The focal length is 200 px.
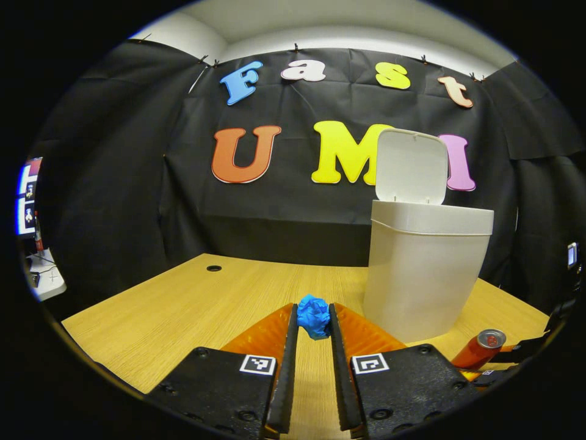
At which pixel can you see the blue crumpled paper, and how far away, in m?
[314, 322], 0.116 m

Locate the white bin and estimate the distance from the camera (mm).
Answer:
(424, 275), 202 mm

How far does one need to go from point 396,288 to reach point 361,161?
21.03 inches

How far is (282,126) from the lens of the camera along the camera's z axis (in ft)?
2.163

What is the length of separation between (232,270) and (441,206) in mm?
588

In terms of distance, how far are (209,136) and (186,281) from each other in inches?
24.70

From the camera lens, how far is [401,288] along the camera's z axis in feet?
0.714

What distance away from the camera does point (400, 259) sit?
0.219 metres

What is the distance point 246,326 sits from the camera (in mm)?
315

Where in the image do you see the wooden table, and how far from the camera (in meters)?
(183, 305), 0.354 meters

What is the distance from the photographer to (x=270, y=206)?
2.224 feet

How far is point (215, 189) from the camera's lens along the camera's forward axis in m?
0.701

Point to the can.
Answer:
[480,346]

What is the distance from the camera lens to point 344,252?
0.647 metres

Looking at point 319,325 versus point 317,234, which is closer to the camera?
point 319,325

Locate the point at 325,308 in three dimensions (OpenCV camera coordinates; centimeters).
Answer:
(2.2, 7.5, 13.0)

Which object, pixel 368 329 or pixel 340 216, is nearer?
pixel 368 329

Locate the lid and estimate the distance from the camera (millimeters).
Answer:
(411, 166), 337 millimeters

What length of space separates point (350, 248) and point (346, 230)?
0.248 ft

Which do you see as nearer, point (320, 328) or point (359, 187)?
point (320, 328)

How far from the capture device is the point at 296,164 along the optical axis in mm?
658

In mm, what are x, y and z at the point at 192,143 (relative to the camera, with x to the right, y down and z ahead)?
(-441, -372, 702)
